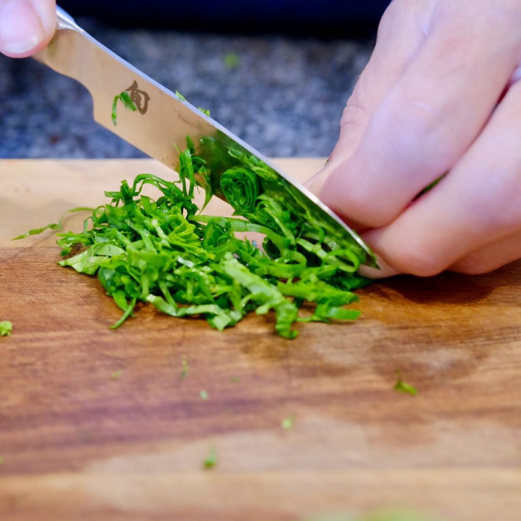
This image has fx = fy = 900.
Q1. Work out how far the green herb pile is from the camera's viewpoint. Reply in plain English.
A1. 0.244 metres from the camera.

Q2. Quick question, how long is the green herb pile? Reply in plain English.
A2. I make the green herb pile about 0.088 metres.

